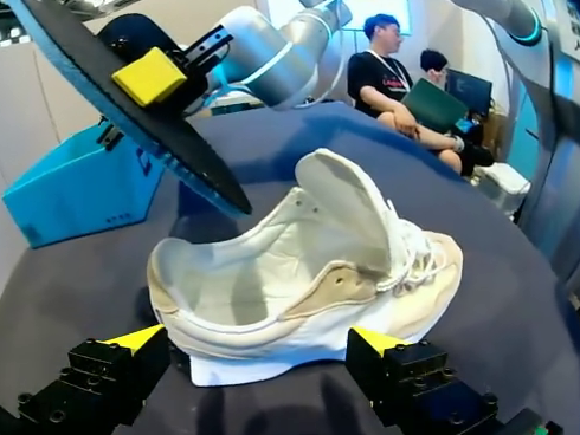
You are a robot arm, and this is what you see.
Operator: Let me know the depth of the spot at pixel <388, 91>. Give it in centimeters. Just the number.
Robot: 123
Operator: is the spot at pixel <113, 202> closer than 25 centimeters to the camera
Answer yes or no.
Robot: no
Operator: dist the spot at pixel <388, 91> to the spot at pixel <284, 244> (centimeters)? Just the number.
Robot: 140
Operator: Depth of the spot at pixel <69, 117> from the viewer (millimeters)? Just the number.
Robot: 1511
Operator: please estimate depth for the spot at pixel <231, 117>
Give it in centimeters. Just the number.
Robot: 85
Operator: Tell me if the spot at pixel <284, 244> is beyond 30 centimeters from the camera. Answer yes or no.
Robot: no
